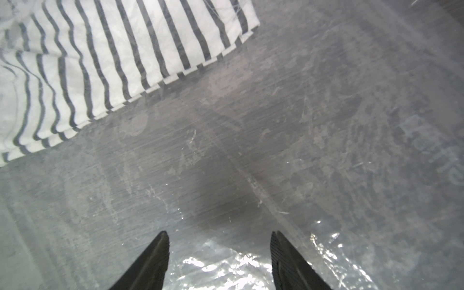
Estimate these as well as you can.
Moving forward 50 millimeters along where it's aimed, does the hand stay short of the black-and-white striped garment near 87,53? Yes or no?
yes
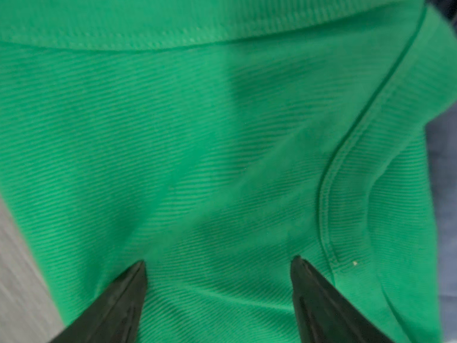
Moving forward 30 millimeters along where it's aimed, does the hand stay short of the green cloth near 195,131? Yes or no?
no
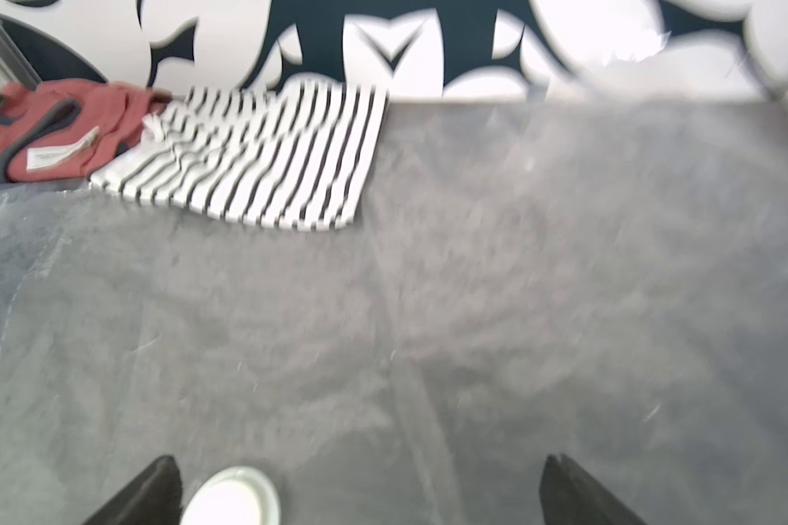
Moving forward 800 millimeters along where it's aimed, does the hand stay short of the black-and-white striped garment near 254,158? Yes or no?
no
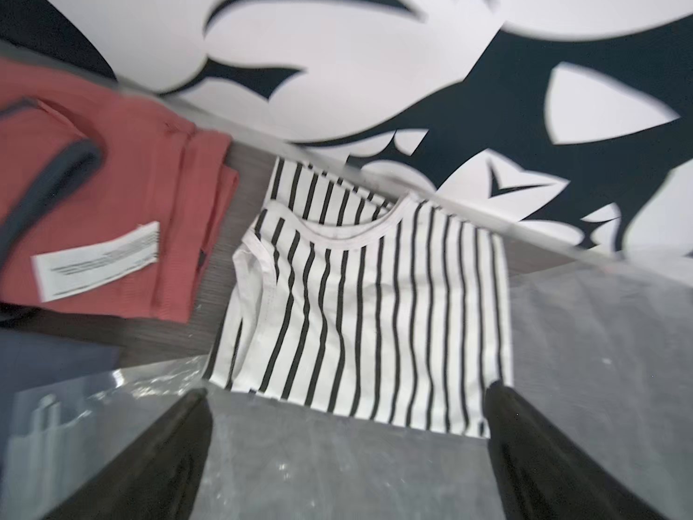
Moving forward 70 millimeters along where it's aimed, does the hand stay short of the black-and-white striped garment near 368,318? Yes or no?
yes
